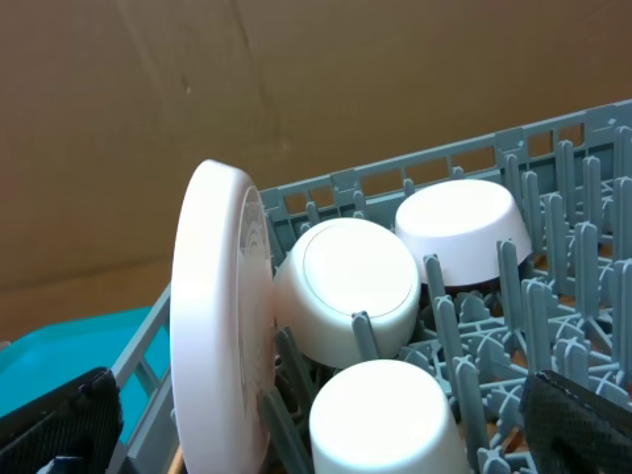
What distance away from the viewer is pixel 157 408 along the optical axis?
293mm

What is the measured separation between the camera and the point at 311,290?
289 mm

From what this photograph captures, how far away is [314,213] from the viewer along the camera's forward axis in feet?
1.677

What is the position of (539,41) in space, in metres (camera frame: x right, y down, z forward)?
(0.261, -0.229, 0.492)

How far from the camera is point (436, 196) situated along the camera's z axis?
37.2 centimetres

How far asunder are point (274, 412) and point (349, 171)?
1.050ft

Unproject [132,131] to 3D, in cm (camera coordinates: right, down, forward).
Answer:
(-26.3, -15.2, 61.3)

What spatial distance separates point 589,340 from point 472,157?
9.36 inches

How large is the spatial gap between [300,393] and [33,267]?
68.0cm

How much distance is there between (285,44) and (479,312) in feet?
1.300

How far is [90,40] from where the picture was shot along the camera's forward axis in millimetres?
562

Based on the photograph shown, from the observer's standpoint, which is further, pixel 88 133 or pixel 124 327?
pixel 88 133

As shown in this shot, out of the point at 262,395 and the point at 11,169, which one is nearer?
the point at 262,395

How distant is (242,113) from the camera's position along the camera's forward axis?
22.79 inches

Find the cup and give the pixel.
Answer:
[379,414]

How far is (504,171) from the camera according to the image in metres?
0.470

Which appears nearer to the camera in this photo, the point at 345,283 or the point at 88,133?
the point at 345,283

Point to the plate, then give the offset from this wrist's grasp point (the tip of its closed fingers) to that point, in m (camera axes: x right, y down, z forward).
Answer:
[220,316], offset (-0.042, 0.000, 0.088)

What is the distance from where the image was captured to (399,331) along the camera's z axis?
0.290 metres
